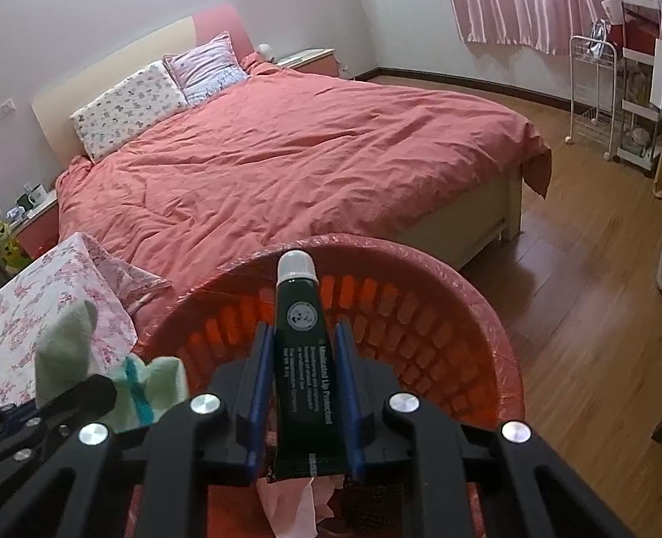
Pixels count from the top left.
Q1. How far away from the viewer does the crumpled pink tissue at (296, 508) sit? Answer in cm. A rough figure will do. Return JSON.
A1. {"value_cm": 29}

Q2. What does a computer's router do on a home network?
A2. Directs data between devices and the internet

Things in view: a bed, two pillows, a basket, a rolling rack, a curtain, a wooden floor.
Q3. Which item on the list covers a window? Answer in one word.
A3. Curtain

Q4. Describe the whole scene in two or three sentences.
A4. A dark gripper holds a small tube with a white cap above a red plastic basket in a bedroom. Behind it is a large bed with reddish-pink bedding and two patterned pillows. The room has a wooden floor, and wheeled racks stand near a pink curtain.

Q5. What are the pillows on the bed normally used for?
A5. Resting your head while sleeping

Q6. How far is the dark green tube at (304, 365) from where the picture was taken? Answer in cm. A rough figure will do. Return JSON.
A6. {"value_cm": 11}

